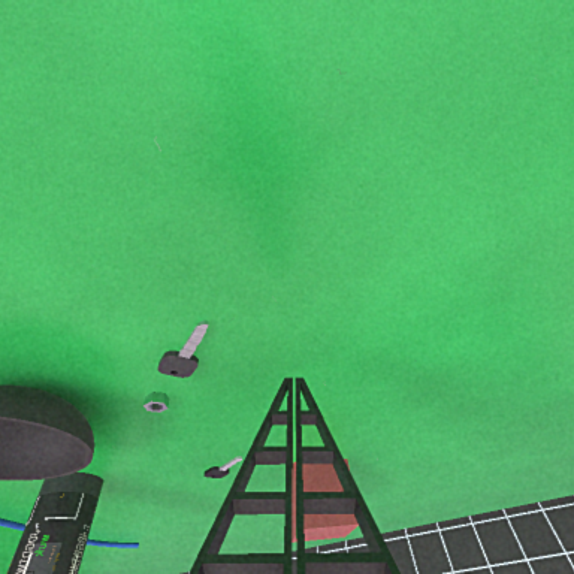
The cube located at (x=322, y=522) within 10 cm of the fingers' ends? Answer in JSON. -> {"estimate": false}
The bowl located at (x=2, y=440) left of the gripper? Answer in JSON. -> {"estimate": true}
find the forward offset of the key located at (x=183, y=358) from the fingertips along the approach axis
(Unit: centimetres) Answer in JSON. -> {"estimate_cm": 3.6}
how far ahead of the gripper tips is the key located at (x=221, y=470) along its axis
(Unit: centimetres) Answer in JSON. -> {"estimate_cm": 9.0}
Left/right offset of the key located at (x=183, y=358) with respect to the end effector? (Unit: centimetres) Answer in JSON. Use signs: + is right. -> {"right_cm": -6.1}
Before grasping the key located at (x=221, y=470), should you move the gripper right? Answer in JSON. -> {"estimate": false}
